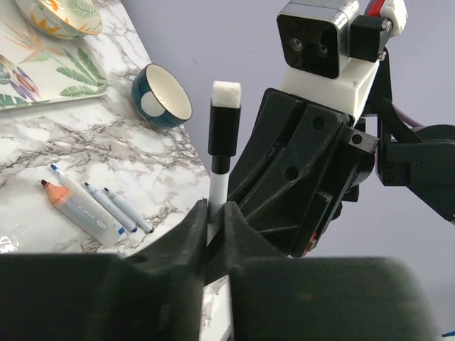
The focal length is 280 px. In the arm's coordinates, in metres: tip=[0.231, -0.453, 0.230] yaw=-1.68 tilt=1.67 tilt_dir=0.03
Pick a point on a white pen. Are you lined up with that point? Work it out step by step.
White pen: at (116, 198)
Going straight down, the gripper lands at: (16, 309)
Gap right in the image ≈ 0.036 m
Gap up in the image ≈ 0.151 m
Image right, in the arm's axes = (cos(yaw), sin(yaw)) = (cos(-1.68), sin(-1.68)) = (-0.109, -0.994)
Image up, in the arm's axes = (-sin(yaw), cos(yaw)) = (0.994, -0.109)
Move = gap right * image right + gap up * image up = 0.036 * (-0.109, -0.994) + 0.151 * (0.994, -0.109) = (0.146, -0.052) m
New position = tip + move = (0.231, -0.453) + (0.146, -0.052) = (0.377, -0.505) m
Length of the move = sqrt(0.146^2 + (-0.052)^2) = 0.155 m
Lined up (within 0.02 m)? 0.155 >= 0.02, so no
